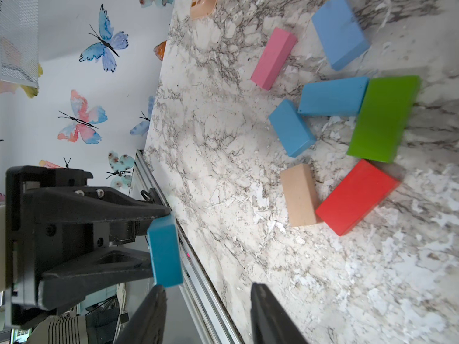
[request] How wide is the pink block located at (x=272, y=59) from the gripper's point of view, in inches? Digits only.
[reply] 1.2
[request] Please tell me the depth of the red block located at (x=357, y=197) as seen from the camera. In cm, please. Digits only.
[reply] 17.3
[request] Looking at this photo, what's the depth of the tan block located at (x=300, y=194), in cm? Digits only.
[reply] 21.4
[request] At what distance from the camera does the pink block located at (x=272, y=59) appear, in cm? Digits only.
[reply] 24.9
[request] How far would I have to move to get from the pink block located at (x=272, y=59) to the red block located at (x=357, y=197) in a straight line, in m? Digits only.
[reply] 0.175
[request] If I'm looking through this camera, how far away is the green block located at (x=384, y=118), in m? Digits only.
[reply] 0.160
